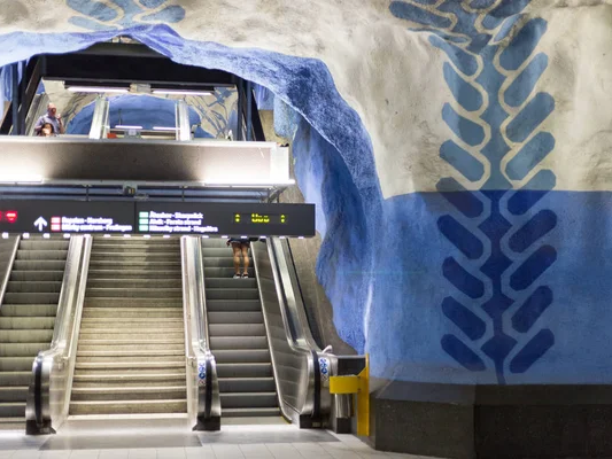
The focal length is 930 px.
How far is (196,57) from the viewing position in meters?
9.93

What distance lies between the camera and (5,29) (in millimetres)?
8475

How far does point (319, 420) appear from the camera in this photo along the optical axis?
36.1 feet

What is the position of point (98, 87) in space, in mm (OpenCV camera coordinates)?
(-3348, -2284, 14942)

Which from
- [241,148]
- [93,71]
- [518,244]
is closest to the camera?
[518,244]

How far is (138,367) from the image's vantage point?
43.6ft

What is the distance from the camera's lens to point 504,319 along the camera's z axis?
327 inches

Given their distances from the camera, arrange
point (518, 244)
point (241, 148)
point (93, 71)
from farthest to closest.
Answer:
point (93, 71)
point (241, 148)
point (518, 244)

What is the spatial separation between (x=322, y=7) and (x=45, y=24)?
2.54m

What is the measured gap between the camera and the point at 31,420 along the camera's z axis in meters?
10.3

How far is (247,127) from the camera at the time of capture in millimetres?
15230

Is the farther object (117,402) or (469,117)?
(117,402)

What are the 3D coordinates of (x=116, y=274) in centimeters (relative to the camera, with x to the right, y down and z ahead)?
(-326, 78, 1594)

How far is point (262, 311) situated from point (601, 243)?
7086 millimetres

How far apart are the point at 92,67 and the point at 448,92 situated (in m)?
7.84

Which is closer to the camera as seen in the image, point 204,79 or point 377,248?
point 377,248

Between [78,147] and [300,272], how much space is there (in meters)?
4.77

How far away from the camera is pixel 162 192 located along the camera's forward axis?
15.9 meters

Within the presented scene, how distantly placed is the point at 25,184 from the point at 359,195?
454cm

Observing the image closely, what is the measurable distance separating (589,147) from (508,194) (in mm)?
853

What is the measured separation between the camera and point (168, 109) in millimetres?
27936

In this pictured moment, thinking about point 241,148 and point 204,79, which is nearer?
point 241,148

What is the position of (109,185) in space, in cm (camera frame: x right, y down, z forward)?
(-277, -62, 1307)
